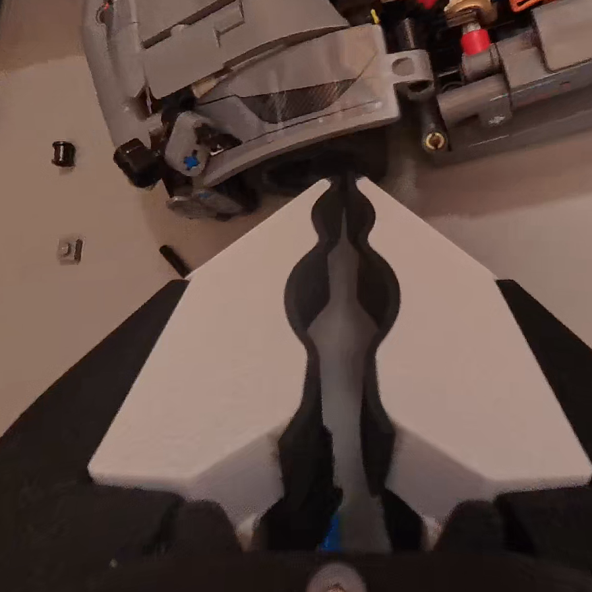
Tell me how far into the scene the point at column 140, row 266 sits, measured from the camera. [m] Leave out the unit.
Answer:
0.192
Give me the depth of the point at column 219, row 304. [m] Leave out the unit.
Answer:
0.091
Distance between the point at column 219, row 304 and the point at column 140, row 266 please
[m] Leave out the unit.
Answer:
0.109
